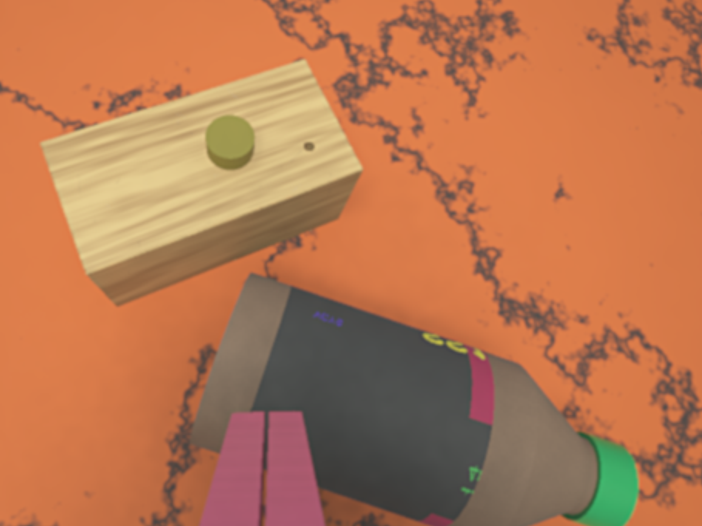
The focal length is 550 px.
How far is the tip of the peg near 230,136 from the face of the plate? 0.9 cm.
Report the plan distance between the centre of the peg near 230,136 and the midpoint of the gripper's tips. 9.4 cm.
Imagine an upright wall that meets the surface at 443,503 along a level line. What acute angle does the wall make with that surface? 42°.
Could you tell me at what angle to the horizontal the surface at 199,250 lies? 90°.
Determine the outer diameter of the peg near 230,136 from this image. 1.7 cm.
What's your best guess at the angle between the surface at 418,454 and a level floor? 23°.
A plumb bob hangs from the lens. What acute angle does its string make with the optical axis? 20°.
